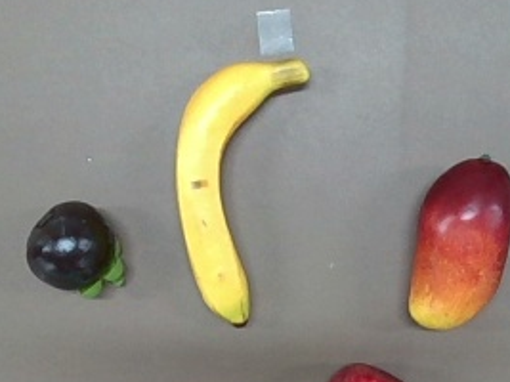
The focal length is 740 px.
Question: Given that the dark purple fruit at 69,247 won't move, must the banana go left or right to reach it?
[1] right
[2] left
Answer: 2

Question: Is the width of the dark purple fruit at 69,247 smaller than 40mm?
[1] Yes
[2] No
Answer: 2

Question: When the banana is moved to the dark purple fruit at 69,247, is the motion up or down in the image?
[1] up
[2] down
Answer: 2

